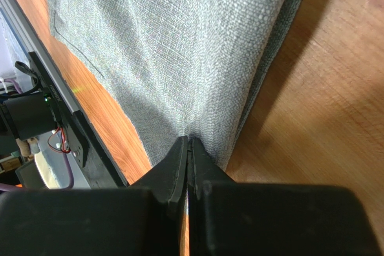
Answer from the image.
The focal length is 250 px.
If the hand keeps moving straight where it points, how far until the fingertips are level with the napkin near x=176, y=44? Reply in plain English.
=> Estimated 29 mm.
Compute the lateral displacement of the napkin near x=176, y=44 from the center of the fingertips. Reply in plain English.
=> Maybe 5 mm left.
